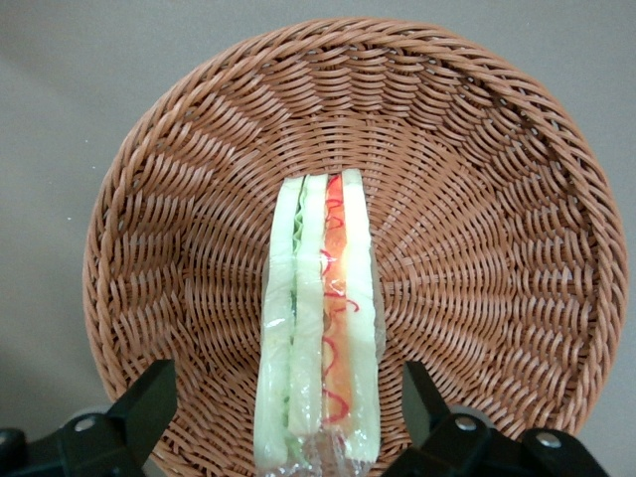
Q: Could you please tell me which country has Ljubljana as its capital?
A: Slovenia
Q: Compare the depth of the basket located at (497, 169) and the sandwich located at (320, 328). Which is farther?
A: The basket.
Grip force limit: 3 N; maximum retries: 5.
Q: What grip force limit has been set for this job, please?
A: 3 N
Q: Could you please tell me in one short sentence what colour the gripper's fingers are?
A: The gripper's fingers are black.
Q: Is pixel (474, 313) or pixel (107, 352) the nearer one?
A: Pixel (107, 352).
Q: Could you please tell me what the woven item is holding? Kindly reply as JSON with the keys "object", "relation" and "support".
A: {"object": "sandwich", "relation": "in", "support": "basket"}
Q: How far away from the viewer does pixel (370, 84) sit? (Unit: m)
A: 0.217 metres.
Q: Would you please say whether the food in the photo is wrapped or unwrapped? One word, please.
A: Wrapped
